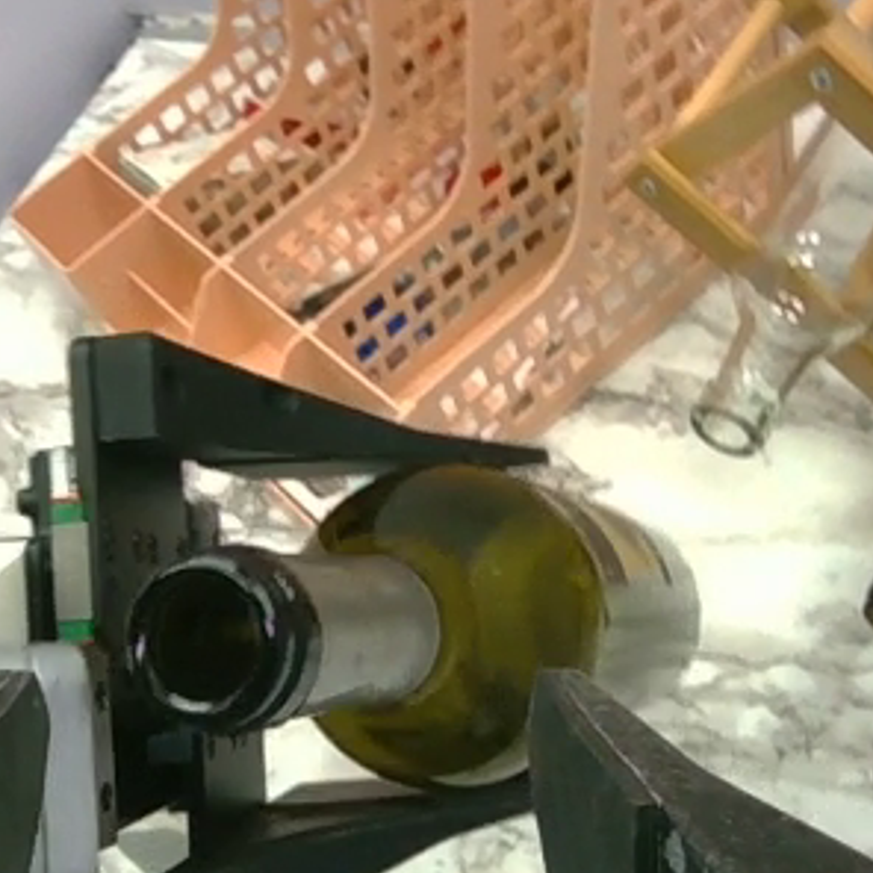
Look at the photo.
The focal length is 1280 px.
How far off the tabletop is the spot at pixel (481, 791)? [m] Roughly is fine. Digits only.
0.27
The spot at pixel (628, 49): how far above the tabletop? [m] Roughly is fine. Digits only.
0.17
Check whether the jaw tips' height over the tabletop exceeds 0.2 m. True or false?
True
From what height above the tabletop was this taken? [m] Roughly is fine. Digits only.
0.55
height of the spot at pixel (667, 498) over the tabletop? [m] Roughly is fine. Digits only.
0.00
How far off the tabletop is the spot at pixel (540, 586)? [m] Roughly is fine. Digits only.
0.31
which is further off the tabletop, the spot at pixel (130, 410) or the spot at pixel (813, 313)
spot at pixel (130, 410)
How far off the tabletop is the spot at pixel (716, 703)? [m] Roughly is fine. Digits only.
0.00
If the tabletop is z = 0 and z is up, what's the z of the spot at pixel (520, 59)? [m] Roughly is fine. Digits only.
0.14
